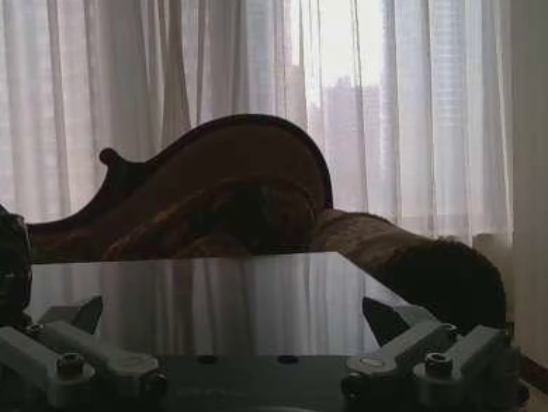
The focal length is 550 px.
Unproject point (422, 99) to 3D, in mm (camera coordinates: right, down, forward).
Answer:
(697, -512, 2689)

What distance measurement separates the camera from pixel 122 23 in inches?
95.81

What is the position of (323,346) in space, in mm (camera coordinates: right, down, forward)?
(37, 108, 437)

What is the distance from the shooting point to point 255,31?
2.558 metres

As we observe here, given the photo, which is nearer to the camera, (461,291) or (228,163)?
(461,291)

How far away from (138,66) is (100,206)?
842 millimetres

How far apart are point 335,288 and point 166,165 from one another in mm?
1424

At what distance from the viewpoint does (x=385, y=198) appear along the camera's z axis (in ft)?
8.868

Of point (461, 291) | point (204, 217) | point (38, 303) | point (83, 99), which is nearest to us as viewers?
point (38, 303)

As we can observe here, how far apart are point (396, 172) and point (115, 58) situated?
142.8cm

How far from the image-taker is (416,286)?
121.4 centimetres

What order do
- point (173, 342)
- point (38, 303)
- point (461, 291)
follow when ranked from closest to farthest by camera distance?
point (173, 342) → point (38, 303) → point (461, 291)

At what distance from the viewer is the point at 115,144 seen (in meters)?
2.474

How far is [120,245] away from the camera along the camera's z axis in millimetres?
1704

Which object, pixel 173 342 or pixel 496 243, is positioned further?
pixel 496 243

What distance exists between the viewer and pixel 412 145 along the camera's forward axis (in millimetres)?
2698

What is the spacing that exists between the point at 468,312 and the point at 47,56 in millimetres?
2062

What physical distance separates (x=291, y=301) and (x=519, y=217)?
6.372 ft

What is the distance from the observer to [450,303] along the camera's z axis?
4.071 ft

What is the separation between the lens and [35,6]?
2357mm

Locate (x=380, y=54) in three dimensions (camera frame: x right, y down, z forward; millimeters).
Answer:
(498, -724, 2650)

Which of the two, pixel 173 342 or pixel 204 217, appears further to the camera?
pixel 204 217

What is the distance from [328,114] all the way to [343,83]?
0.164m
